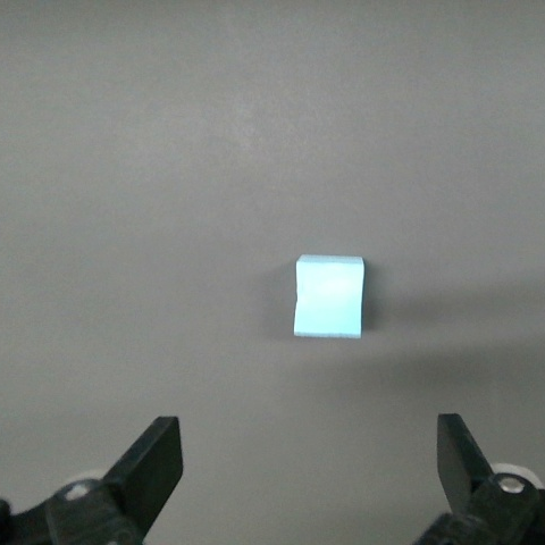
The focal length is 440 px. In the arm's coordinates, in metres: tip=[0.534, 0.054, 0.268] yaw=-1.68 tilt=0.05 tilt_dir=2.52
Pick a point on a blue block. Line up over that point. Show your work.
Blue block: at (328, 311)
Going straight down, the gripper lands at: (331, 322)
Error right in the image ≈ -0.003 m
Error up in the image ≈ 0.008 m
Image right, in the arm's axes = (cos(yaw), sin(yaw)) = (cos(-1.68), sin(-1.68)) = (-0.109, -0.994)
Image up, in the arm's axes = (-sin(yaw), cos(yaw)) = (0.994, -0.109)
Move = error right × image right + error up × image up = -0.003 × (-0.109, -0.994) + 0.008 × (0.994, -0.109) = (0.008, 0.002) m
Target = tip + move = (0.534, 0.054) + (0.008, 0.002) = (0.542, 0.056) m
Length of the move = √(0.008² + 0.002²) = 0.008 m
Already lined up (within 0.02 m)? 0.008 < 0.02, so yes
